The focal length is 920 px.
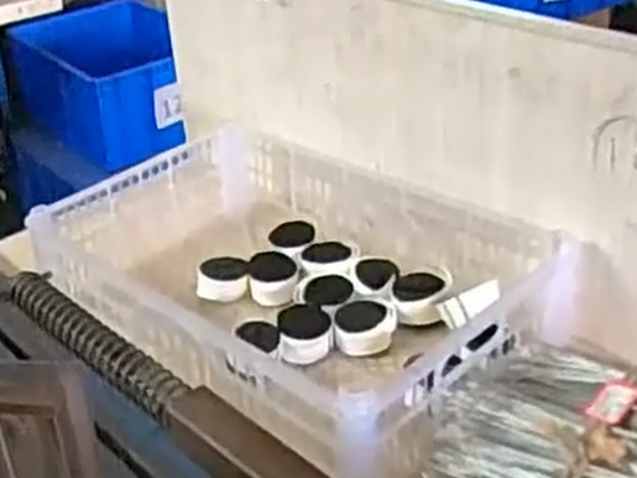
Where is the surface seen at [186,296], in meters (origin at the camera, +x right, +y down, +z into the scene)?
(-0.131, 0.057, 0.901)

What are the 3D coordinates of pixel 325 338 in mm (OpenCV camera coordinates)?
(4, 86, 811)

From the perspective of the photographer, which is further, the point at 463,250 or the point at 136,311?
the point at 463,250

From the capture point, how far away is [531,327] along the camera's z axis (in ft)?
2.566

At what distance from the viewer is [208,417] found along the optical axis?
1.733ft

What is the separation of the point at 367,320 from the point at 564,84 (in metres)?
0.251

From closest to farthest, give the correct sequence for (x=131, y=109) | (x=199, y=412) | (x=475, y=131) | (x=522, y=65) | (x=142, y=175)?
(x=199, y=412), (x=522, y=65), (x=475, y=131), (x=142, y=175), (x=131, y=109)

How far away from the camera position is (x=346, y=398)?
617 millimetres

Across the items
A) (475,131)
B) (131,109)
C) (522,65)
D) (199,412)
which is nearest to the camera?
(199,412)

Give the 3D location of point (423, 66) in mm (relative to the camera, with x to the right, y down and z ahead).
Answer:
(87, -150, 821)

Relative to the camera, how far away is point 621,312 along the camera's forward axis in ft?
2.589

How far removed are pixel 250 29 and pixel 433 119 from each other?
230 mm

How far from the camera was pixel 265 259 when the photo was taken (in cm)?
90.2

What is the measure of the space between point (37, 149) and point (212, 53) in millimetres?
1335

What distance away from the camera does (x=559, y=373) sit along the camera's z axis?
731 mm

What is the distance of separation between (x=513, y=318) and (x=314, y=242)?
0.230 metres

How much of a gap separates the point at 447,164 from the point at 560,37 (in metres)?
0.181

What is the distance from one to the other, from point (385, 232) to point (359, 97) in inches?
5.19

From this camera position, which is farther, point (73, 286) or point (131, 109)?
point (131, 109)

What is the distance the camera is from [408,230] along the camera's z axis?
0.875 meters

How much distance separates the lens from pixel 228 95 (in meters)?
1.031

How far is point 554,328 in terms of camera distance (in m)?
0.812

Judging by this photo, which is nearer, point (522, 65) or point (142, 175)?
point (522, 65)
